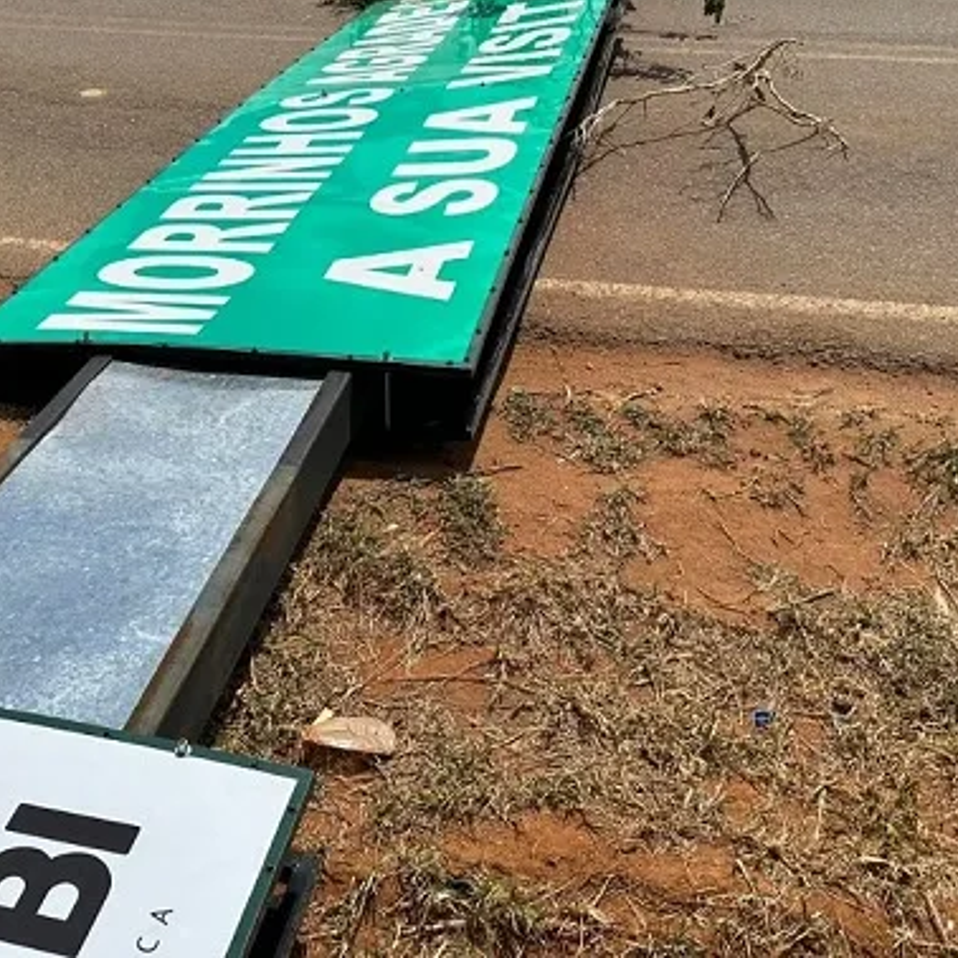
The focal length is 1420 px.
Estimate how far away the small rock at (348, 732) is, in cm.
306.1
